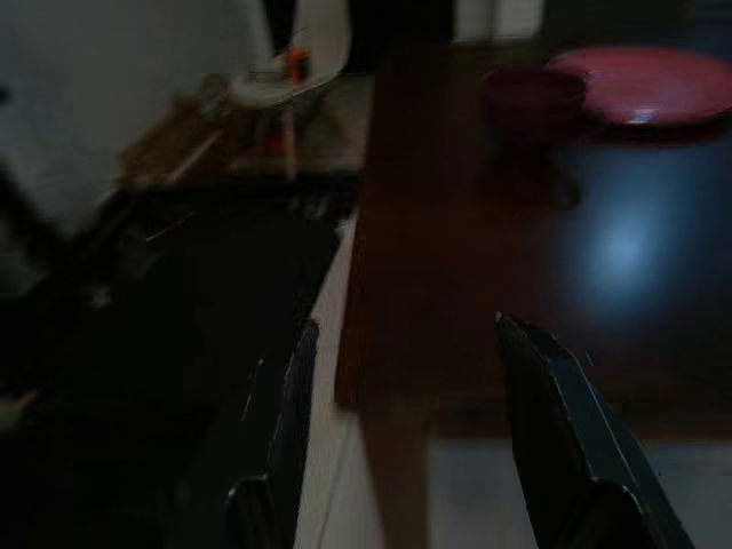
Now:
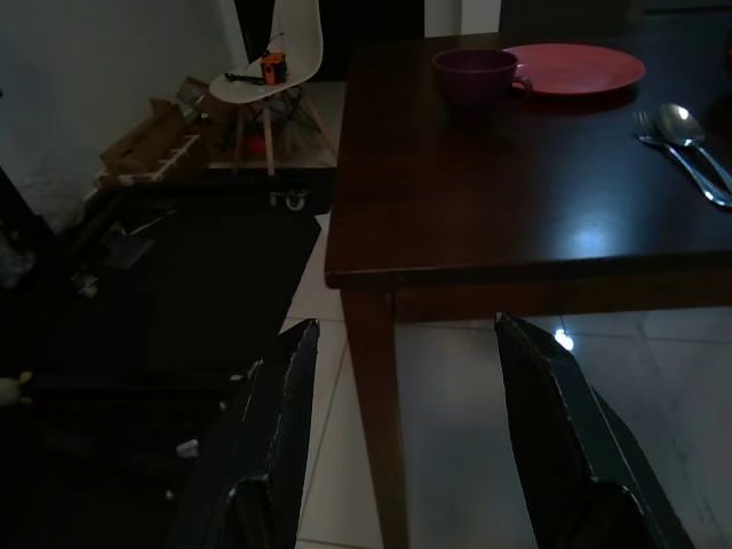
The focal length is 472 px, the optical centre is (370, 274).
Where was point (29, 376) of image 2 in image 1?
[34, 396]
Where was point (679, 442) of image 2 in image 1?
out of view
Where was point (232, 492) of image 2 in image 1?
on the gripper
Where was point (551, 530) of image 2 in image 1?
on the gripper
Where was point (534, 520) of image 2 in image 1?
on the gripper
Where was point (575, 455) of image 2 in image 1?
on the gripper
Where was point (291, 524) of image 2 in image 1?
on the gripper
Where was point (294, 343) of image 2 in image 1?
on the gripper
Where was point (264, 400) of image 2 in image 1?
on the gripper
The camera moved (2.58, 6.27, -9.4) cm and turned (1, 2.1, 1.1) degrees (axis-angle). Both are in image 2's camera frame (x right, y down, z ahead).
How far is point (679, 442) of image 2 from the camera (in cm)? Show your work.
Match in image 1: out of view, so can't triangulate
Depth by eye ≈ 92.1 cm
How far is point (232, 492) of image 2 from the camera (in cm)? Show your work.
Match in image 1: it moves with the camera, so can't triangulate
Depth by eye ≈ 6.4 cm
